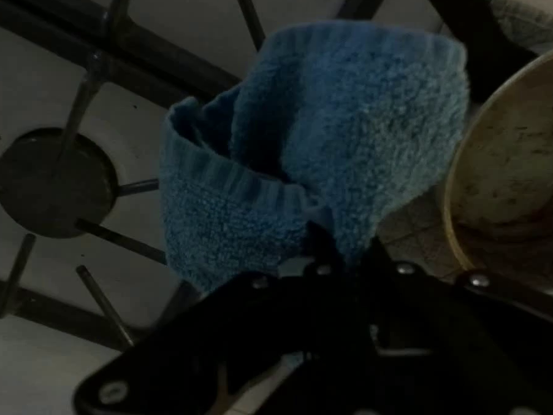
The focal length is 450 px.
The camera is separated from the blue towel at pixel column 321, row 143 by fourteen centimetres.
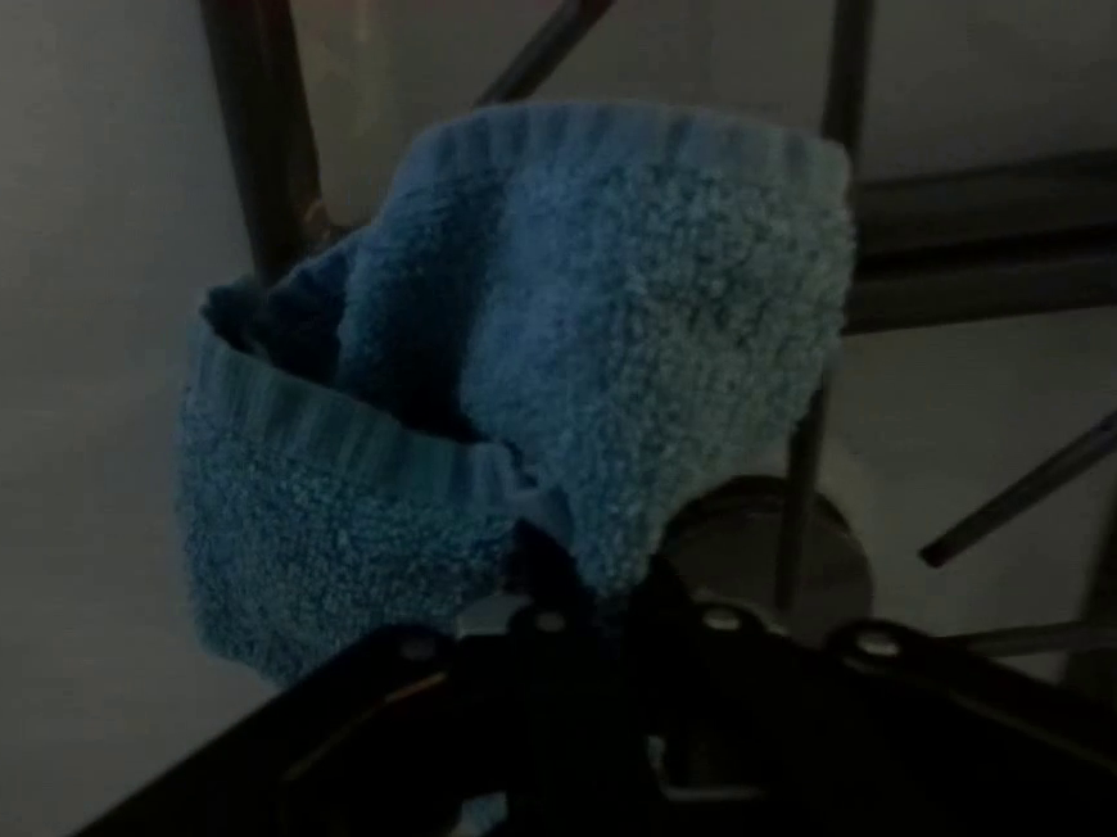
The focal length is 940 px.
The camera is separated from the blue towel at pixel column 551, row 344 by thirteen centimetres.
